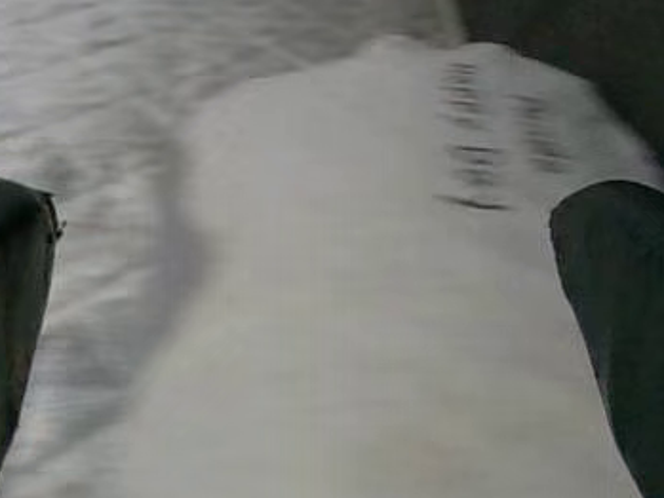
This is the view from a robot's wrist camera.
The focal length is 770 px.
Q1. how far away is the spot at pixel (619, 316) from the camera in this shot
A. 0.043 meters
B. 0.095 meters
C. 0.020 meters
D. 0.208 meters
A1. B.

Q2. What's the z-distance of the spot at pixel (99, 27) from the camera?
A. 0.817 meters
B. 0.263 meters
C. 0.463 meters
D. 1.441 meters
A2. A.

Q3. Roughly how far is the spot at pixel (58, 95) from the spot at pixel (236, 291) in the actual scene?
A. 0.820 meters
B. 0.224 meters
C. 0.117 meters
D. 0.428 meters
A3. D.

Q4. What distance separates the spot at pixel (236, 291) from the camera?
A. 0.838 meters
B. 0.566 meters
C. 0.383 meters
A4. C.

Q5. For the spot at pixel (478, 377) and the spot at pixel (52, 447), whose distance to the camera is larger?
A. the spot at pixel (52, 447)
B. the spot at pixel (478, 377)
A5. A.

